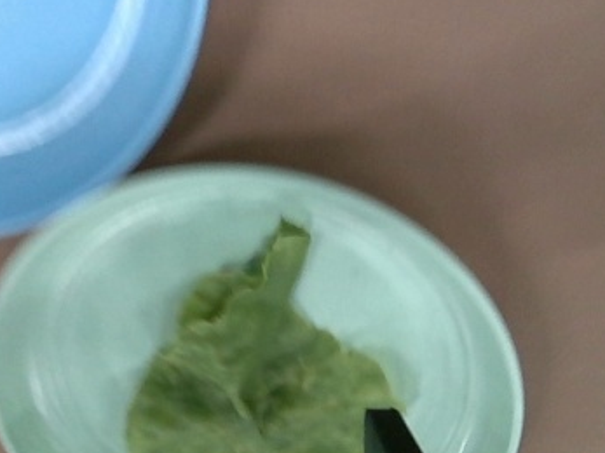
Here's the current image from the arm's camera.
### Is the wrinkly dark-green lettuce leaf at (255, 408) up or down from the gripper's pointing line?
down

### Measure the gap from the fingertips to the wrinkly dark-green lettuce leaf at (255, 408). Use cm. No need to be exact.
around 10 centimeters

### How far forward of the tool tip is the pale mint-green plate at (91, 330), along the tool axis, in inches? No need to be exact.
around 3 inches

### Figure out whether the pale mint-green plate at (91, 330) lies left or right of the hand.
left

